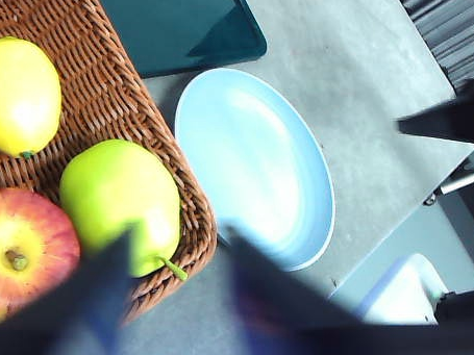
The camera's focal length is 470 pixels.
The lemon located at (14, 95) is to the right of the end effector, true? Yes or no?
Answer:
No.
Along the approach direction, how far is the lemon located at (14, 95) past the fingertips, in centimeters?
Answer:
The lemon located at (14, 95): 15.3 cm.
